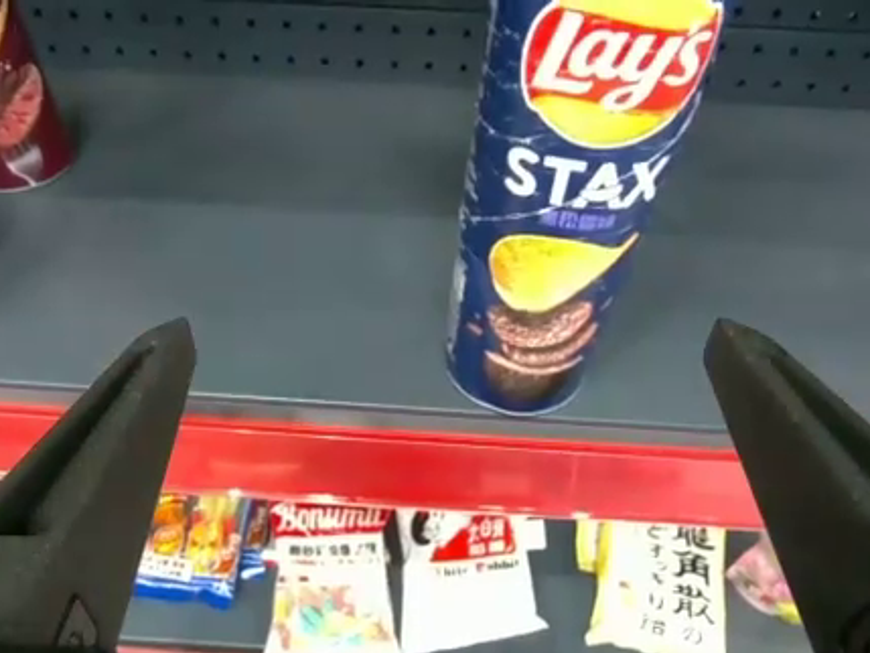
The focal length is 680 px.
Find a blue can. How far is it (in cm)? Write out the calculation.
Location: (581, 203)
Edges: (466, 184), (648, 211)
Size in pixels = sqrt((648 - 466)^2 + (211 - 184)^2) = 184 px
True size: about 6.1 cm
Depth = focal length * true size / size in pixels = 680 * 6.1 / 184 = 22.5 cm
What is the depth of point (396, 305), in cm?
34.8
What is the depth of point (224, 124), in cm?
45.7
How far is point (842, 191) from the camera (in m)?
0.431
